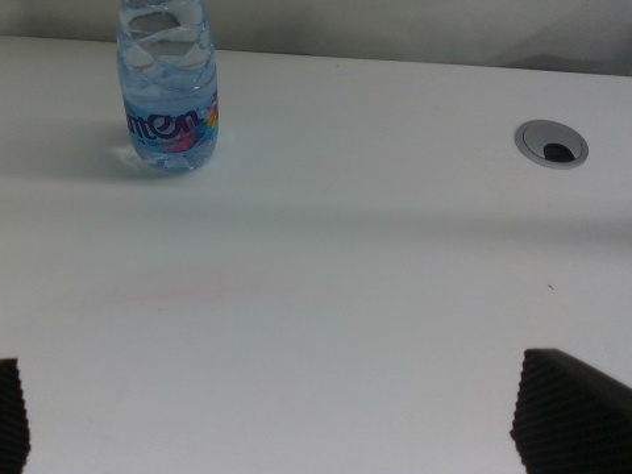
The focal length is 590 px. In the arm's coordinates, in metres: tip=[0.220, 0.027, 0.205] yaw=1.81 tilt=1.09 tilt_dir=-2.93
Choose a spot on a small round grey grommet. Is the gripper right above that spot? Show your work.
Small round grey grommet: pixel (549, 142)
Going straight down, the gripper lands: below the picture
Error right in the picture ~ 0.238 m
Error up in the picture ~ 0.321 m
Picture right, in the arm's axes = (cos(yaw), sin(yaw)) = (cos(1.81), sin(1.81)) = (-0.237, 0.972)
Picture up, in the arm's axes = (-sin(yaw), cos(yaw)) = (-0.972, -0.237)
Move = error right * picture right + error up * picture up = 0.238 * (-0.237, 0.972) + 0.321 * (-0.972, -0.237) = (-0.368, 0.155) m
Goal = tip + move = (0.220, 0.027) + (-0.368, 0.155) = (-0.148, 0.182) m
Length of the move = sqrt((-0.368)**2 + 0.155**2) = 0.399 m
Lined up (within 0.02 m)? 0.399 >= 0.02, so no
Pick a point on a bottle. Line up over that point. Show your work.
Bottle: pixel (166, 48)
Going straight down, the gripper lands: below the picture
Error right in the picture ~ -0.055 m
Error up in the picture ~ 0.279 m
Picture right, in the arm's axes = (cos(yaw), sin(yaw)) = (cos(1.81), sin(1.81)) = (-0.237, 0.972)
Picture up, in the arm's axes = (-sin(yaw), cos(yaw)) = (-0.972, -0.237)
Move = error right * picture right + error up * picture up = -0.055 * (-0.237, 0.972) + 0.279 * (-0.972, -0.237) = (-0.258, -0.120) m
Goal = tip + move = (0.220, 0.027) + (-0.258, -0.120) = (-0.038, -0.093) m
Length of the move = sqrt((-0.258)**2 + (-0.120)**2) = 0.285 m
Lined up already (within 0.02 m)? 0.285 >= 0.02, so no
